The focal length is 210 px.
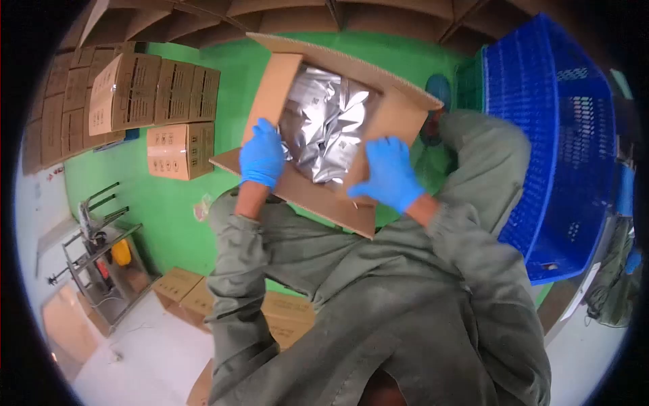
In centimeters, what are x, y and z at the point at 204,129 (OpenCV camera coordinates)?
(-56.3, -33.7, 73.6)

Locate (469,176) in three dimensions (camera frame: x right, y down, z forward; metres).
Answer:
(0.254, -0.056, 0.322)

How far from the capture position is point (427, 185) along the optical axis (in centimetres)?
72.8

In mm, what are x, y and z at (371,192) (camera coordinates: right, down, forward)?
(68, -25, 358)

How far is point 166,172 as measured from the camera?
71.5 cm

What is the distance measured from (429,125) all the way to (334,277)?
61.6 cm

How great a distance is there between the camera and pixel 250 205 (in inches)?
12.65

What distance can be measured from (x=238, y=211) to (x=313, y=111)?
0.873 feet

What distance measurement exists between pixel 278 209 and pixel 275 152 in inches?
5.22

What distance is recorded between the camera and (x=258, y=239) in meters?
0.314

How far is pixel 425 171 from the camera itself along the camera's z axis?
28.45 inches

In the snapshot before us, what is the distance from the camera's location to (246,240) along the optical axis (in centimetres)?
30.0

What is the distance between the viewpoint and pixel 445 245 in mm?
278

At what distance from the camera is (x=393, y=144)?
344 millimetres

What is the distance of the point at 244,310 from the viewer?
27.9cm
